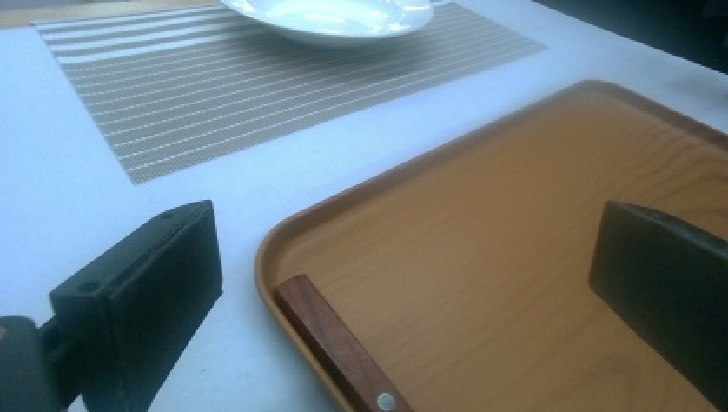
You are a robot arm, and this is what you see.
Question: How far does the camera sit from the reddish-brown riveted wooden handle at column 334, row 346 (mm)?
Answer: ~141mm

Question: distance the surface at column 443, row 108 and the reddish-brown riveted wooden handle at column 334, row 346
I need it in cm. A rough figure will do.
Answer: ~23cm

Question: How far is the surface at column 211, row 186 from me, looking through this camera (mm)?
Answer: ~210mm

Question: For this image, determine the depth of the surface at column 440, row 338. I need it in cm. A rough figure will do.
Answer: ~16cm

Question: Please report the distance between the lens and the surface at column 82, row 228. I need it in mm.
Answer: ~179mm

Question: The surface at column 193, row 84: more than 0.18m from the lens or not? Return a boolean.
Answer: True

